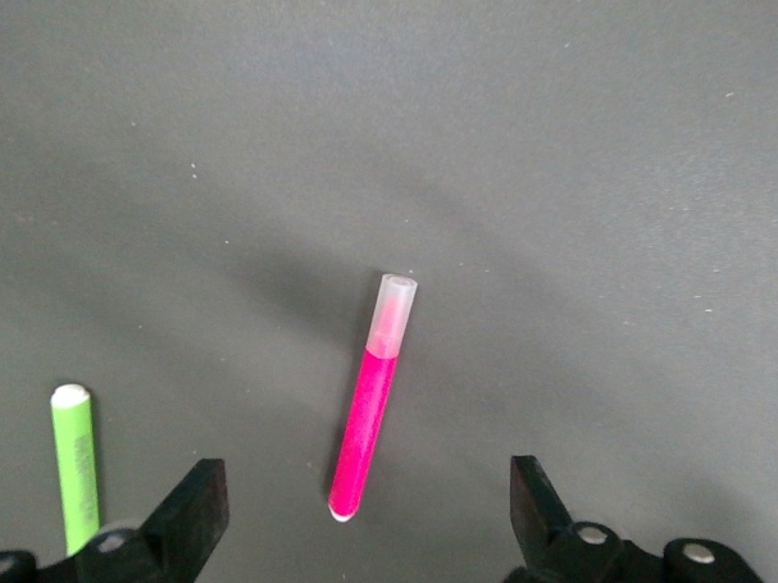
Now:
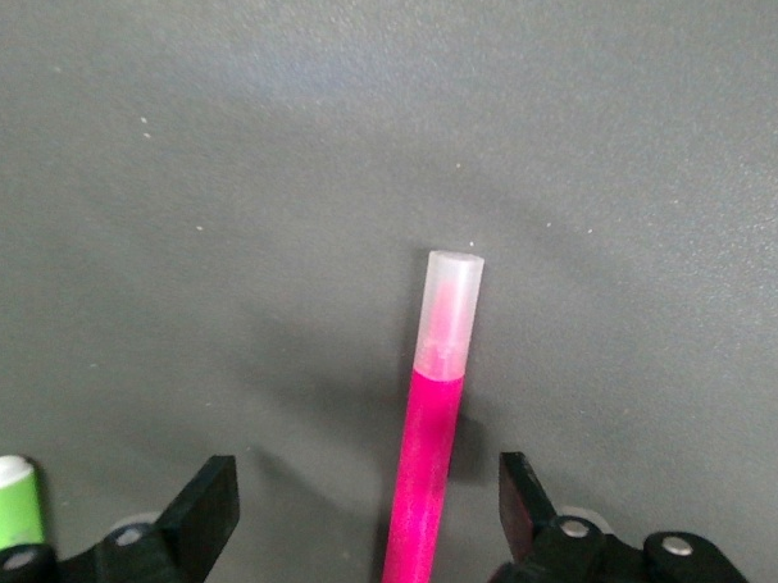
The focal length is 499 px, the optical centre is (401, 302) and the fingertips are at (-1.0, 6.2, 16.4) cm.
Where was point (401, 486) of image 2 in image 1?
[352, 419]
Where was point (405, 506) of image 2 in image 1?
[354, 433]
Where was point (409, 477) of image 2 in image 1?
[358, 415]
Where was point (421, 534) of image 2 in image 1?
[362, 452]
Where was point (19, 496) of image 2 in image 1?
[80, 413]
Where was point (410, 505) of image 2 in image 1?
[357, 433]
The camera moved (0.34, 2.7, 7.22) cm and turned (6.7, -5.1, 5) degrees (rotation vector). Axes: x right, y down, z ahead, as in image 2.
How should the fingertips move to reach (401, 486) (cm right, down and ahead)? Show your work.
Same point in image 1: (352, 419)
Lens distortion: small
Without the rotation = (352, 419) rotated by (-6.7, 5.1, -5) degrees = (409, 484)
Disparity in x = 409 − 401 = 8 px, too small to triangulate
Depth ≈ 15.0 cm
Right of the camera = (x − centre x) × depth ÷ focal length = (401 − 401) × 15.0 ÷ 499 = 0.0 cm
Down from the camera = (y − centre y) × depth ÷ focal length = (486 − 302) × 15.0 ÷ 499 = 5.5 cm
Offset = (right, down, depth) − fingertips = (0.0, 5.5, 15.0) − (-1.0, 6.2, 16.4) = (1.0, -0.7, -1.4) cm
Would the fingertips close on that exact spot? yes
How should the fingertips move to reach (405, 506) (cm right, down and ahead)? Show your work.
Same point in image 1: (354, 433)
Lens distortion: small
Without the rotation = (354, 433) rotated by (-6.7, 5.1, -5) degrees = (412, 499)
Disparity in x = 412 − 405 = 7 px, too small to triangulate
Depth ≈ 15.1 cm
Right of the camera = (x − centre x) × depth ÷ focal length = (405 − 401) × 15.1 ÷ 499 = 0.1 cm
Down from the camera = (y − centre y) × depth ÷ focal length = (506 − 302) × 15.1 ÷ 499 = 6.2 cm
Offset = (right, down, depth) − fingertips = (0.1, 6.2, 15.1) − (-1.0, 6.2, 16.4) = (1.1, 0.0, -1.3) cm
Would the fingertips close on that exact spot? yes
